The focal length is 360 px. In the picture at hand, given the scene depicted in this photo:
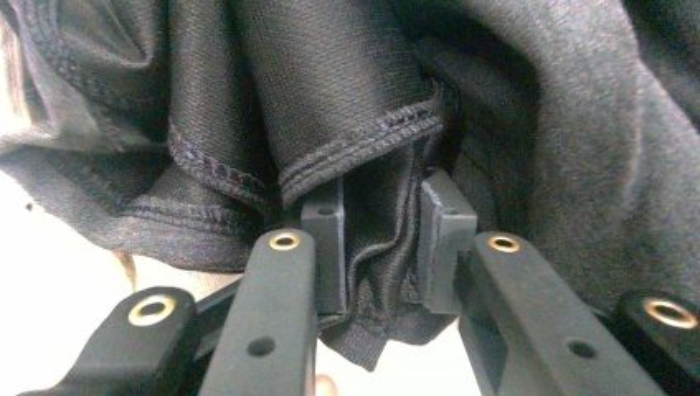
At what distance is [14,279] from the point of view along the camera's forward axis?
13.6cm

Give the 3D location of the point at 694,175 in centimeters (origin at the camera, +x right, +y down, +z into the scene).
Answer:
(7.5, -0.5, 7.8)

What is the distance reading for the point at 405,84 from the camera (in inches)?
3.58

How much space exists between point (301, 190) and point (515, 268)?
51 millimetres

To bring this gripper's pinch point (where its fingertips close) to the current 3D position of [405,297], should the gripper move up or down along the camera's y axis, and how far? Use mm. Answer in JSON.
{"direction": "down", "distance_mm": 32}

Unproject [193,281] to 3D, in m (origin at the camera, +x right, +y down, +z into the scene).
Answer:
(-0.052, 0.028, 0.119)

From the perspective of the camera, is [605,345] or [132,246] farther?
[132,246]

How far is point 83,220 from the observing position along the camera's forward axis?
101mm

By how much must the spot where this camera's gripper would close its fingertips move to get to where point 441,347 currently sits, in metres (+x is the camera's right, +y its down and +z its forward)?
(0.032, 0.064, 0.034)

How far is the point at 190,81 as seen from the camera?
0.305 ft

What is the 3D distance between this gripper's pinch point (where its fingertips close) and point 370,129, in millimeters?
25

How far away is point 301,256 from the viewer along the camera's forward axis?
0.07 metres

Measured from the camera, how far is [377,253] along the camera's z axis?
9.5 cm

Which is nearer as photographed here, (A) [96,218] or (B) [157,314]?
(B) [157,314]

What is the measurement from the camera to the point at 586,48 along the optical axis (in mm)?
80

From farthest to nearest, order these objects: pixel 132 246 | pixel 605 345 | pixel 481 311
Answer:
pixel 132 246
pixel 481 311
pixel 605 345

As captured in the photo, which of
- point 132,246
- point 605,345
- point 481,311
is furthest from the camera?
point 132,246

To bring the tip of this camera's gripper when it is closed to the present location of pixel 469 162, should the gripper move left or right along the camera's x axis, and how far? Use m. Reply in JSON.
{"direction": "right", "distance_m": 0.035}

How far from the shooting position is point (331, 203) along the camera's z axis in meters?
0.09

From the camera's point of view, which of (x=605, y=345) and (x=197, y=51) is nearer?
(x=605, y=345)

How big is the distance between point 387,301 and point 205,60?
0.260ft

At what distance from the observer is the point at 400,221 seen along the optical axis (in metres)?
0.09

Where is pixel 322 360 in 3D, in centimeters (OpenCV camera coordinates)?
(-1.0, 5.9, 13.1)

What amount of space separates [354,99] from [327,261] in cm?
3.9

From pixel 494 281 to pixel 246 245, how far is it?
7.4cm

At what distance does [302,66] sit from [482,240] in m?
0.06

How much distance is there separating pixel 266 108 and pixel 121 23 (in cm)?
4.5
